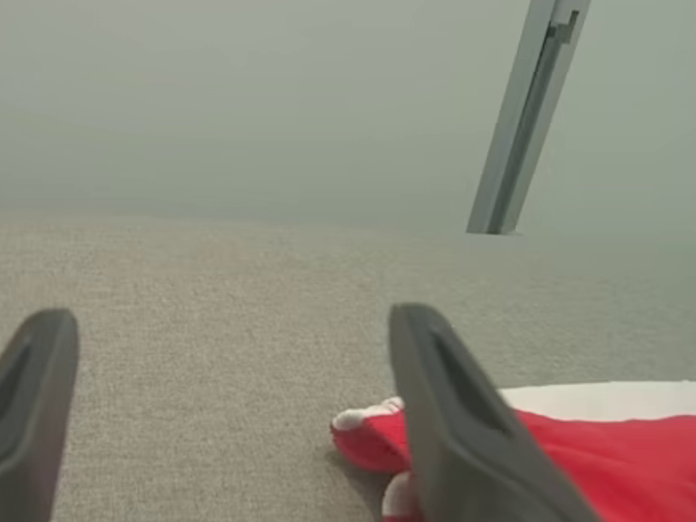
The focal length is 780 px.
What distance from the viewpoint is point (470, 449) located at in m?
0.08

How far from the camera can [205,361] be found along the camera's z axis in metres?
0.35

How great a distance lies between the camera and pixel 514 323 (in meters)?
0.45

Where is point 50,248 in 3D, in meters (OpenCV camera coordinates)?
(-0.168, -0.007, 0.427)

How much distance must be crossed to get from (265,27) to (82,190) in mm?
240

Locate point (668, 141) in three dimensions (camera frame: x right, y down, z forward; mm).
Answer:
(361, -136, 943)

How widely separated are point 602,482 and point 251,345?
0.17 m

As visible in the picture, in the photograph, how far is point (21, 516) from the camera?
0.07 m

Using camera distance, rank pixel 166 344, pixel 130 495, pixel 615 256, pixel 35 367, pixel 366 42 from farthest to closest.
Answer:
pixel 366 42, pixel 615 256, pixel 166 344, pixel 130 495, pixel 35 367

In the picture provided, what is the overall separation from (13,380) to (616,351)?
40.7 cm

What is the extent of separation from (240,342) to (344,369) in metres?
0.05

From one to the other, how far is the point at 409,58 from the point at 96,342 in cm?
54.6

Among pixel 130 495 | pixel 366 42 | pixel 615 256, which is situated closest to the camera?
pixel 130 495

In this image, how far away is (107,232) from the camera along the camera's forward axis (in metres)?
0.47

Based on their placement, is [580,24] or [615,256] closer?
[615,256]

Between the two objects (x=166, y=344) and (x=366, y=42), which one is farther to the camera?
(x=366, y=42)

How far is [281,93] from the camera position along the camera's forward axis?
0.78 m

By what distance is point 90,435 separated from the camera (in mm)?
289

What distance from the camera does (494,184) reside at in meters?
0.90

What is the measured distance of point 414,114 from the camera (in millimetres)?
831

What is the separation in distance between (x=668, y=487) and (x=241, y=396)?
0.16 meters

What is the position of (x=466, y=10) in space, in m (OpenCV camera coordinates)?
(0.116, -0.249, 0.801)

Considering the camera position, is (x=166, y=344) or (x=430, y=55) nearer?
(x=166, y=344)
